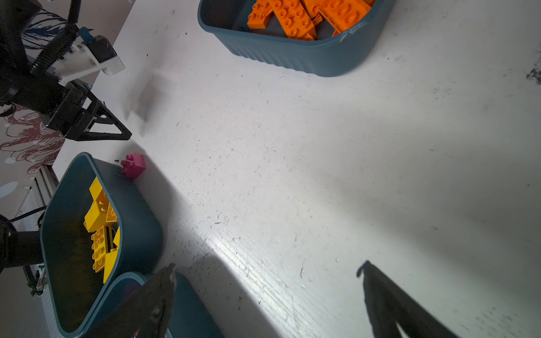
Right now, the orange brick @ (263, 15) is 31.5 cm from the gripper tips.
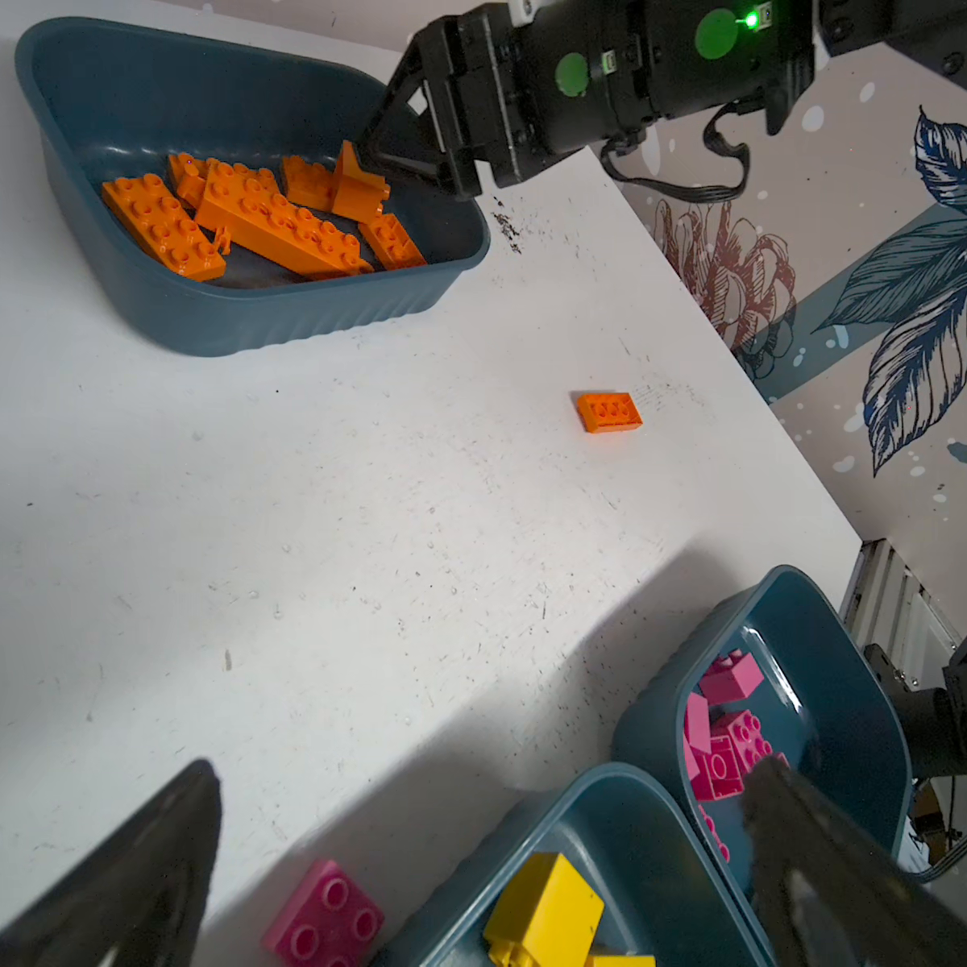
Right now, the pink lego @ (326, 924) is 16.6 cm from the gripper tips.
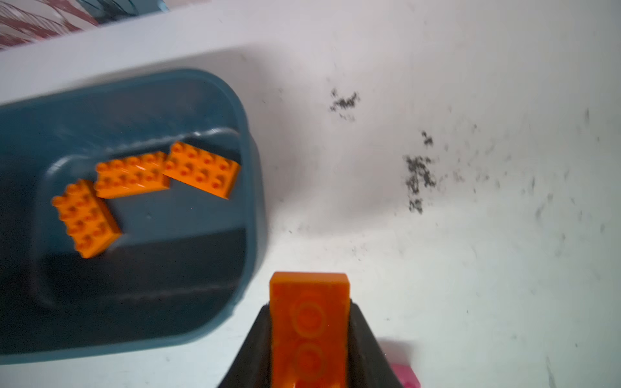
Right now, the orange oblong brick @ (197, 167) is 15.6 cm from the gripper tips.
